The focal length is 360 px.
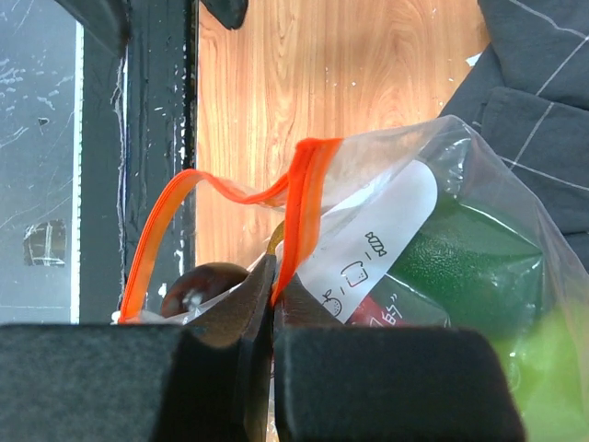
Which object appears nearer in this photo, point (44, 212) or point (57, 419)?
point (57, 419)

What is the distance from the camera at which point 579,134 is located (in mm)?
199

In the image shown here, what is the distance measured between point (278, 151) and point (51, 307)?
0.922 ft

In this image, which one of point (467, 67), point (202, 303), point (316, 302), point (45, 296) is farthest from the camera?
point (45, 296)

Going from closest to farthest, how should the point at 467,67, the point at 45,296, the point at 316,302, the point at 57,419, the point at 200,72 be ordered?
1. the point at 57,419
2. the point at 316,302
3. the point at 467,67
4. the point at 200,72
5. the point at 45,296

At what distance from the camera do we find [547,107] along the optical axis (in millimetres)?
201

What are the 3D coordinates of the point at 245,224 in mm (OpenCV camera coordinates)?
(-39, 5, 301)

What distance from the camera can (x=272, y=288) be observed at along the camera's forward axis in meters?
0.11

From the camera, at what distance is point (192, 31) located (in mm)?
324

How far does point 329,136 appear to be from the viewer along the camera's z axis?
282 millimetres

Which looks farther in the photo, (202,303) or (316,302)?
(202,303)

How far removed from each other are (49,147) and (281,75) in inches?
10.11

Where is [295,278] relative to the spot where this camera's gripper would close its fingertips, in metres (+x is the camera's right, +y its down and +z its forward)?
(0.008, 0.000, -0.032)

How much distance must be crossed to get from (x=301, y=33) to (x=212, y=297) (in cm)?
22.3

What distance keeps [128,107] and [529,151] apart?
1.086 feet

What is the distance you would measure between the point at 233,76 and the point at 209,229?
5.27 inches

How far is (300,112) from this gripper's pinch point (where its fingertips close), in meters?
0.18

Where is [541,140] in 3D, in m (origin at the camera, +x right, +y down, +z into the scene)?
(0.146, -0.046, 0.207)

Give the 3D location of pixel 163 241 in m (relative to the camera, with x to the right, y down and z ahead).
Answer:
(-0.117, 0.021, 0.324)

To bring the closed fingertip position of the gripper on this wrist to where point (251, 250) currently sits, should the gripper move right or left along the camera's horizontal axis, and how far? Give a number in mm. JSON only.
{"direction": "left", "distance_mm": 27}

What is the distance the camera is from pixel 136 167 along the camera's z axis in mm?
335

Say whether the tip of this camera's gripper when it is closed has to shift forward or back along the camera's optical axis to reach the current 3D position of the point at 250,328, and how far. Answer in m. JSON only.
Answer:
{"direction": "back", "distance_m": 0.072}

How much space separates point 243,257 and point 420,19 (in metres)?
0.23

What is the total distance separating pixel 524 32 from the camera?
20.4cm

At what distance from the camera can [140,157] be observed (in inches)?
13.18

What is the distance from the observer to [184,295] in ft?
0.66

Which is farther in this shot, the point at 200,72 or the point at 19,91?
the point at 19,91
